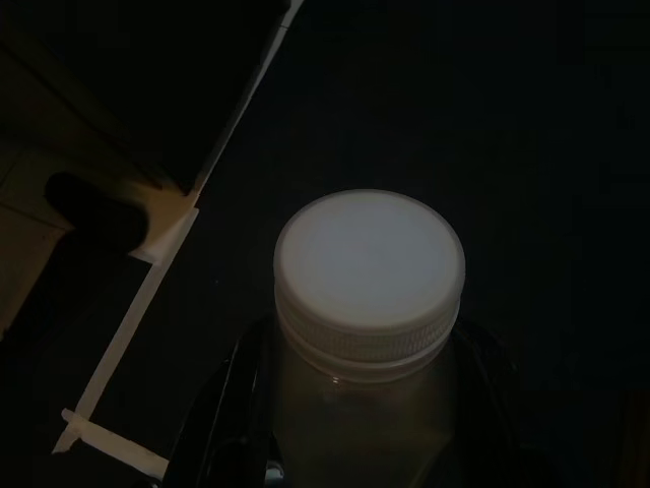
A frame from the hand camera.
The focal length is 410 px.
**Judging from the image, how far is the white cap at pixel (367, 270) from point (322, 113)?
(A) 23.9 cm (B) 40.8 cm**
(B) 40.8 cm

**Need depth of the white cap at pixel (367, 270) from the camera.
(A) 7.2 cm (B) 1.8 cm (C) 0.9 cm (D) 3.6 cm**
(A) 7.2 cm

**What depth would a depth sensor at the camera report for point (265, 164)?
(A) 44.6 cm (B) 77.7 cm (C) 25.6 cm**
(A) 44.6 cm

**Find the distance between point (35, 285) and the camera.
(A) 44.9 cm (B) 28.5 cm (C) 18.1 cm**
(A) 44.9 cm

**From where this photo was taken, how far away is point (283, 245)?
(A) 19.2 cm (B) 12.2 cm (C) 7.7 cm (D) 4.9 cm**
(C) 7.7 cm

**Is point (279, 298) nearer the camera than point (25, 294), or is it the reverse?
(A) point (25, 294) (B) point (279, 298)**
(B) point (279, 298)

